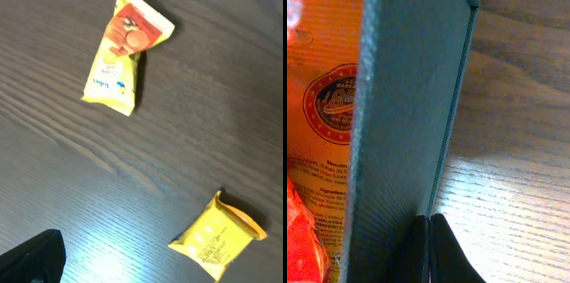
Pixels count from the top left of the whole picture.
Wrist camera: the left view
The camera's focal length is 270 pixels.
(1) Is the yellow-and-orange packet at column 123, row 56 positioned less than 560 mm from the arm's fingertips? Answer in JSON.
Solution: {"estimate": true}
